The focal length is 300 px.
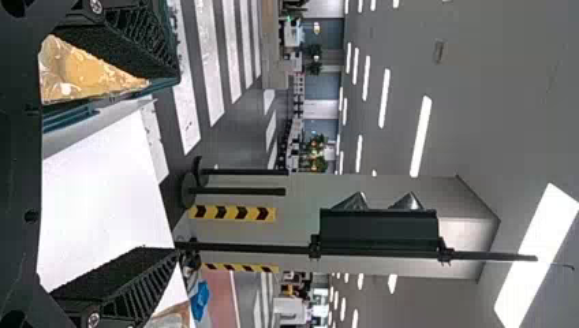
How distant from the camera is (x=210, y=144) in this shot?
10.739ft

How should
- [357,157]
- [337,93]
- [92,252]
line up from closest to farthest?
1. [92,252]
2. [357,157]
3. [337,93]

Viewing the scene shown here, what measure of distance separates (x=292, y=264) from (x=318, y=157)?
808.7 cm

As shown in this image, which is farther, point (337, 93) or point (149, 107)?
point (337, 93)

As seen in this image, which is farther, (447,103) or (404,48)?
(404,48)

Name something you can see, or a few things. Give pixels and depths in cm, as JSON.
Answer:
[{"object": "yellow bag", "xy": [82, 71], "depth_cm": 24.4}]

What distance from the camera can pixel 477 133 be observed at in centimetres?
283.7

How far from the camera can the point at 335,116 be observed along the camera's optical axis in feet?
44.733

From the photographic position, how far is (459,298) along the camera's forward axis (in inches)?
120.89

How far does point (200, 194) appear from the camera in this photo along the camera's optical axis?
2818mm

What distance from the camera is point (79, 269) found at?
0.460 m

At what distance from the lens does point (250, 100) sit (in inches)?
208.32

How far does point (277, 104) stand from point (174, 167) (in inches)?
284.98

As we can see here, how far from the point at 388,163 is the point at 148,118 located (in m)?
4.928

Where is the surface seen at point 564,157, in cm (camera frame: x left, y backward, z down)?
(-173.4, -185.2, -3.0)

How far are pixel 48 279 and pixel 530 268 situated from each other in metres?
2.697

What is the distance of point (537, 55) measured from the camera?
6.877 feet

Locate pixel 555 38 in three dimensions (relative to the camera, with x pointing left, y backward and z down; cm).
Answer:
(-175.7, -194.7, -82.0)
